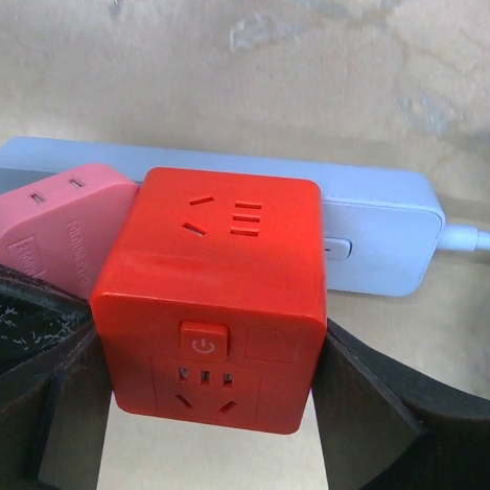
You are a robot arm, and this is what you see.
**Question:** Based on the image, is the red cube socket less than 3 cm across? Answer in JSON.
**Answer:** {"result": false}

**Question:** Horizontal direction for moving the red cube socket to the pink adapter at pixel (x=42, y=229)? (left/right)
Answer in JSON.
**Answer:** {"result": "left"}

